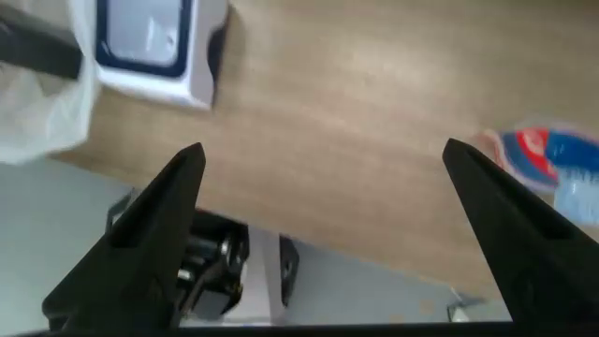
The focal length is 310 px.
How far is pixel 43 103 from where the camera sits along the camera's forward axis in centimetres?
32.4

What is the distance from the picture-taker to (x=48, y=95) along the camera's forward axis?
12.95 inches

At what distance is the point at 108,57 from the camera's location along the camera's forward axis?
304mm

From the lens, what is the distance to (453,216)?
0.336 metres

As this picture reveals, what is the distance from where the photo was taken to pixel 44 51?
0.952 ft

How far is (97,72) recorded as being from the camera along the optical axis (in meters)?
0.308

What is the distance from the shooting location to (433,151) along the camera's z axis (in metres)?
0.336
